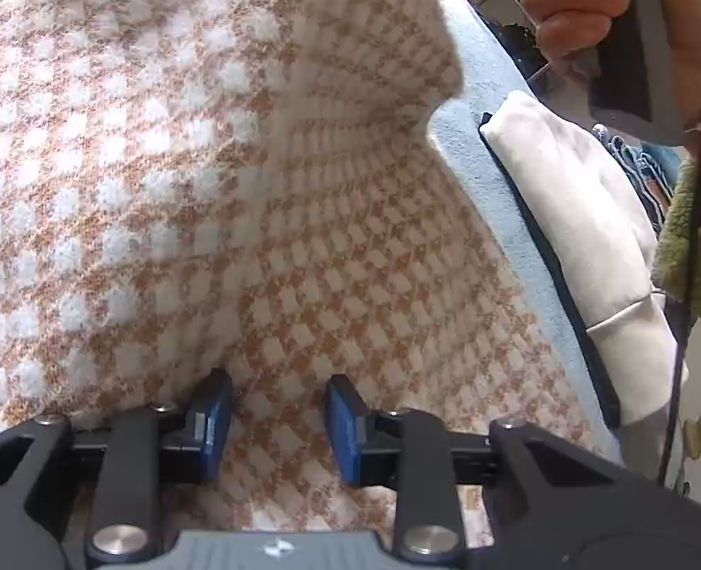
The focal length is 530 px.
What is the depth value of the spot at [453, 127]? Answer in a sentence.
=> From the viewpoint of this photo, the spot at [453, 127] is 39.9 cm away.
What is the depth value of the spot at [578, 52]? Answer in a sentence.
=> From the viewpoint of this photo, the spot at [578, 52] is 17.8 cm away.
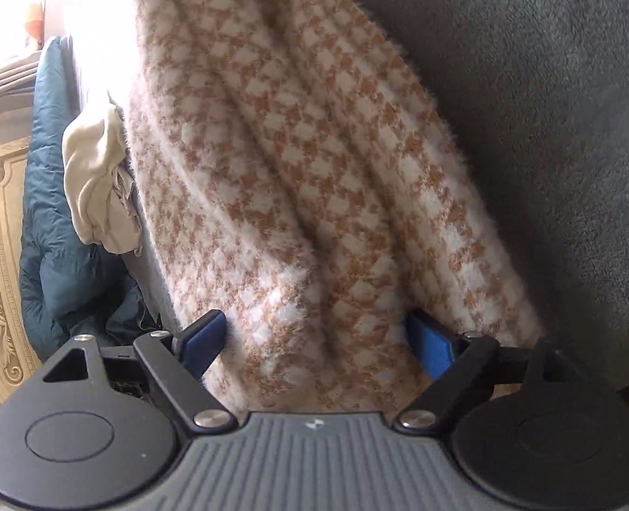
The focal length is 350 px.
What is the depth value of the spot at [151, 312]? Answer in a sentence.
=> From the viewpoint of this photo, the spot at [151, 312] is 86.1 cm away.
What is the depth value of the spot at [114, 176]? Answer in a sentence.
=> From the viewpoint of this photo, the spot at [114, 176] is 61.1 cm away.
